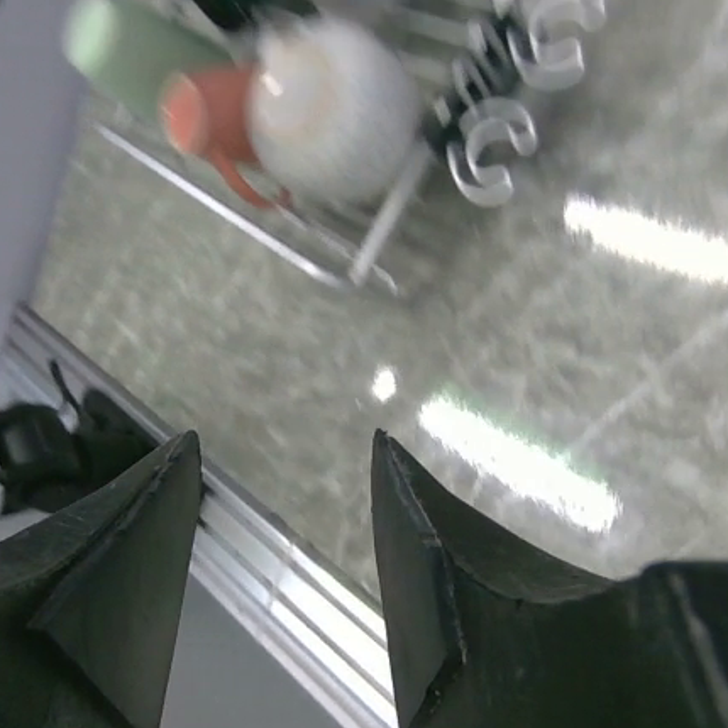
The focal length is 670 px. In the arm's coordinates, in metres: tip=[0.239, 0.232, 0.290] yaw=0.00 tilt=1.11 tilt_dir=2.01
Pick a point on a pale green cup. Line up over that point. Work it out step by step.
Pale green cup: pixel (121, 44)
Going straight down, the gripper lands at: (636, 427)
Offset right in the picture ≈ -0.273 m
Offset up in the picture ≈ 0.256 m
Picture right, in the arm's axes = (cos(yaw), sin(yaw)) = (cos(0.00), sin(0.00)) = (1.000, 0.000)
Picture up, in the arm's axes = (-sin(yaw), cos(yaw)) = (0.000, 1.000)
Move = offset right * picture right + offset up * picture up = -0.273 * (1.000, 0.000) + 0.256 * (0.000, 1.000) = (-0.273, 0.256) m
Goal = tip + move = (0.239, 0.232) + (-0.273, 0.256) = (-0.034, 0.488) m
Distance to move = sqrt((-0.273)^2 + 0.256^2) = 0.374 m
Lined up to begin with (within 0.02 m)? 0.374 >= 0.02, so no
